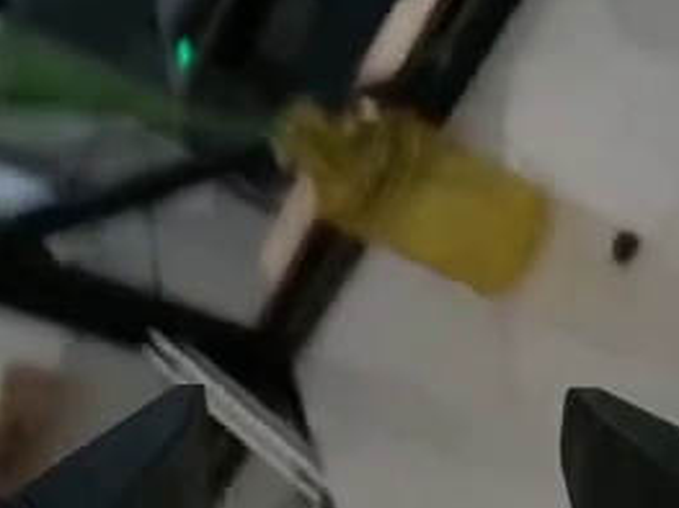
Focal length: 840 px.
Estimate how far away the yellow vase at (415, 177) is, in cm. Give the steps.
Actual span ≈ 5.5 cm
Endpoints: (381, 246), (438, 133)
Apparent span = sqrt((438 - 381)^2 + (246 - 133)^2) = 127 px
Depth = focal length * actual span / apparent span = 840 * 5.5 / 127 = 36.4 cm
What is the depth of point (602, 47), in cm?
41.4
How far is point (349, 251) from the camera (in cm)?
58.0
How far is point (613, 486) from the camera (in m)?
0.091
